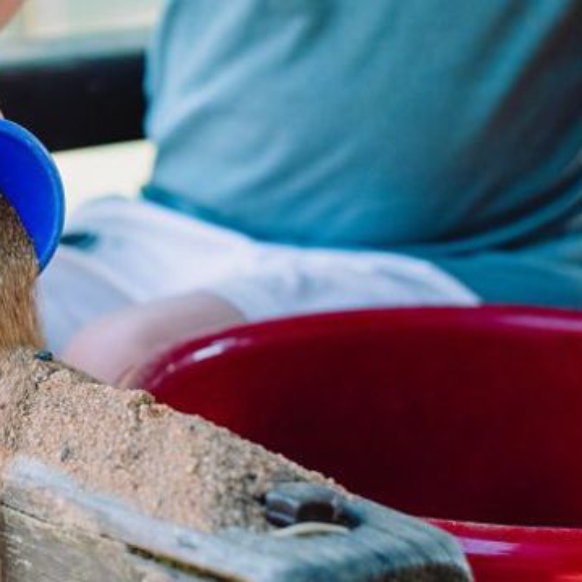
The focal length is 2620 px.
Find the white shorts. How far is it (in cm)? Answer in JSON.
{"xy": [215, 265], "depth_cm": 123.1}
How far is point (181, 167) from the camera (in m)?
1.311
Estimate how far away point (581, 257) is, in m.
1.248
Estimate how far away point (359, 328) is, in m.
1.066
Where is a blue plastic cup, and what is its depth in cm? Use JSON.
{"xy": [7, 173], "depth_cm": 96.1}
